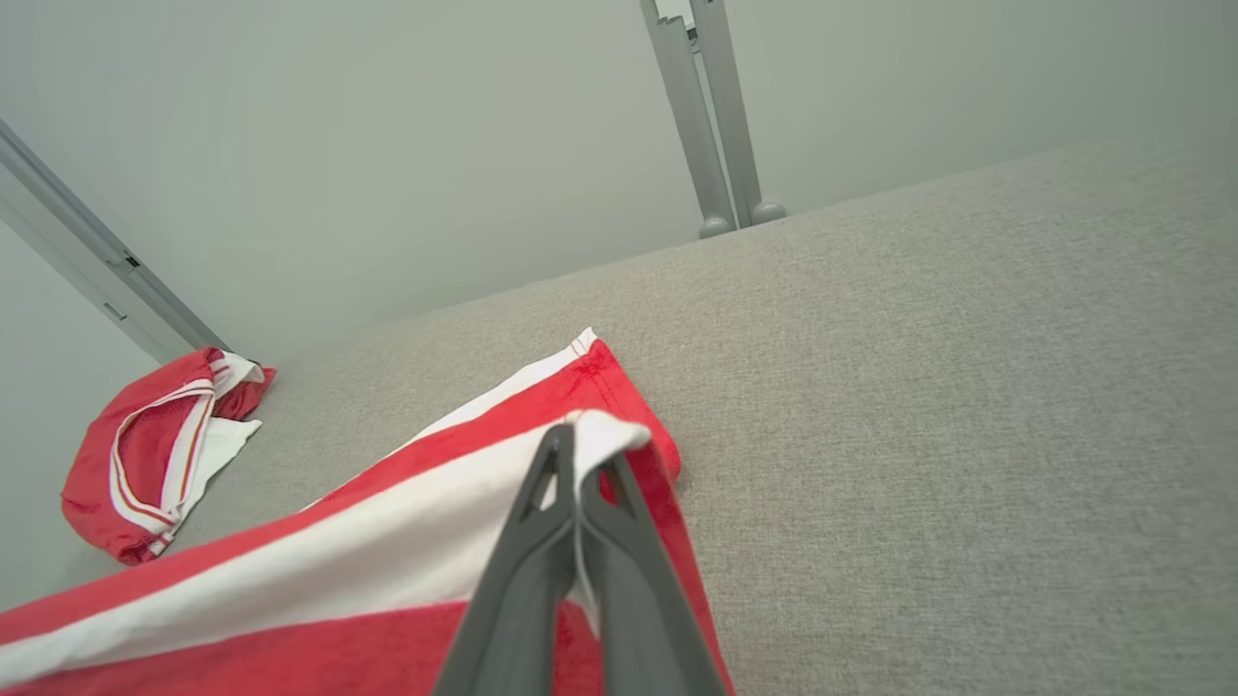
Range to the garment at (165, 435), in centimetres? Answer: About 48.5 centimetres.
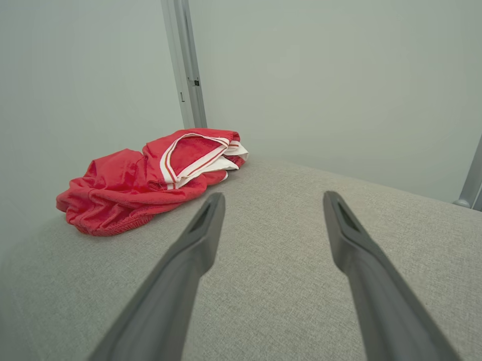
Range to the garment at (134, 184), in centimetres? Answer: About 39.0 centimetres.
